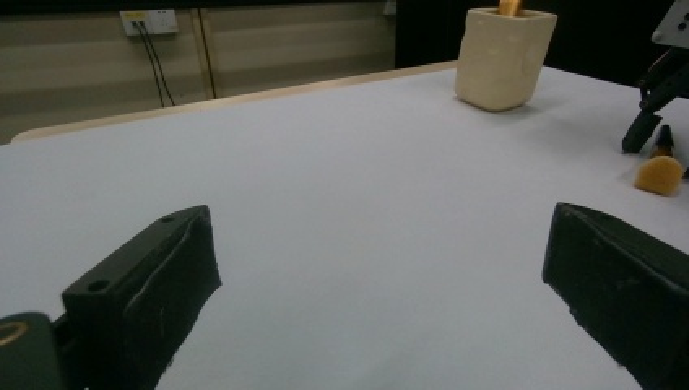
**Question:** How far does the camera sit from the surface at (416, 169)?
(A) 60.3 centimetres
(B) 16.7 centimetres
(C) 114.5 centimetres
(D) 31.8 centimetres
**Answer:** (D)

**Question:** Order the surface at (254, 26) and the cream square cup at (502, 56) by distance to the camera: which is closest?
(A) the surface at (254, 26)
(B) the cream square cup at (502, 56)
**Answer:** (B)

**Question:** Along the viewing direction, how far away is the surface at (662, 114)?
(A) 13.0 centimetres
(B) 44.9 centimetres
(C) 29.7 centimetres
(D) 19.7 centimetres
**Answer:** (B)

**Question:** Let me check the distance from the surface at (182, 311) to the surface at (439, 153).
(A) 16.6 centimetres
(B) 30.4 centimetres
(C) 55.7 centimetres
(D) 9.1 centimetres
**Answer:** (B)

**Question:** Range to the surface at (182, 311)?
(A) 1.5 centimetres
(B) 2.6 centimetres
(C) 7.7 centimetres
(D) 4.5 centimetres
**Answer:** (C)

